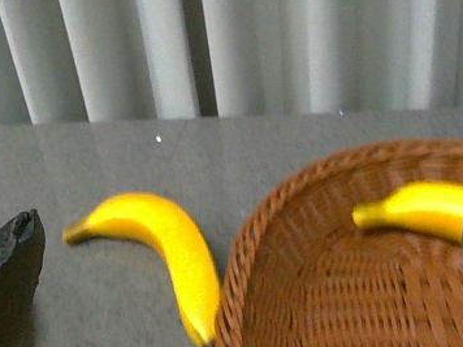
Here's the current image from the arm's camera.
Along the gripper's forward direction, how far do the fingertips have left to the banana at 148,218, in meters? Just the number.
0.236
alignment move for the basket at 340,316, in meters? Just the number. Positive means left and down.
(-0.084, +0.213)
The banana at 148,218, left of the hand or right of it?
left
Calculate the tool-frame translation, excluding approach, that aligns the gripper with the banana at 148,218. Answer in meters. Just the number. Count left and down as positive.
(+0.046, +0.216)
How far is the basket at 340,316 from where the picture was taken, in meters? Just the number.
0.331
